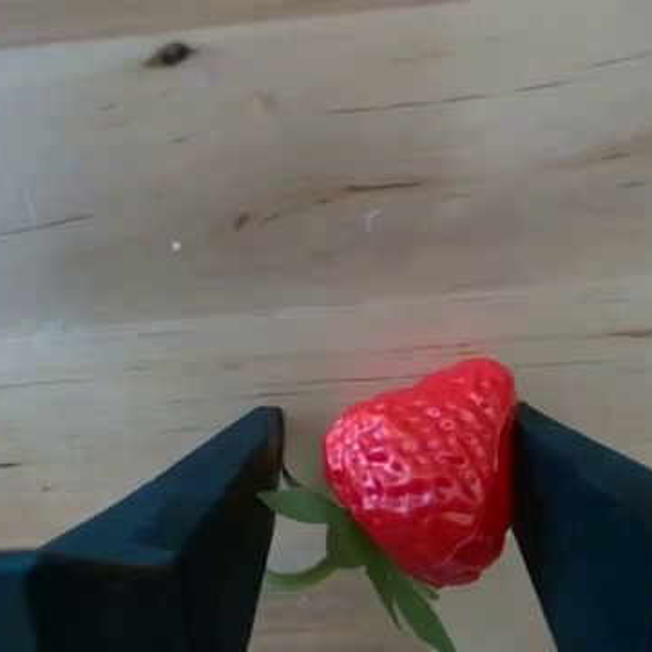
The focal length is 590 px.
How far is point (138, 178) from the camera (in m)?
0.09
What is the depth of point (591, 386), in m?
0.10
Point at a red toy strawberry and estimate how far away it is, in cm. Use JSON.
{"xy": [417, 446], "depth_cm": 8.5}
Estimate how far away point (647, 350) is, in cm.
10.1
